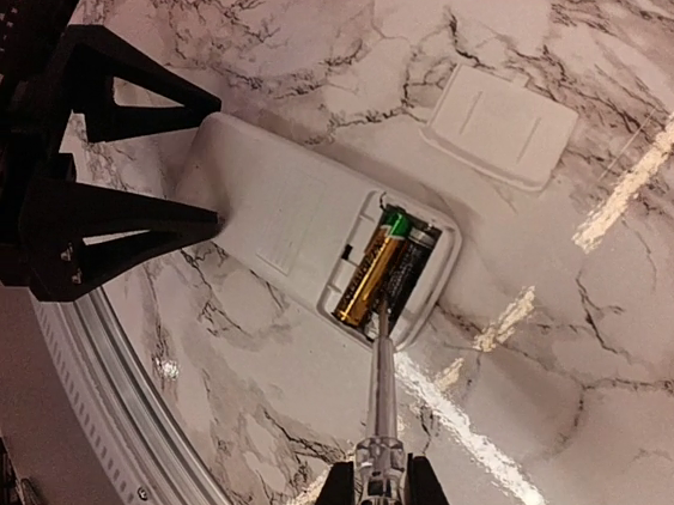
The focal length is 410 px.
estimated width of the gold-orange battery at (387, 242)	1 cm
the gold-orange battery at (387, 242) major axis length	4 cm
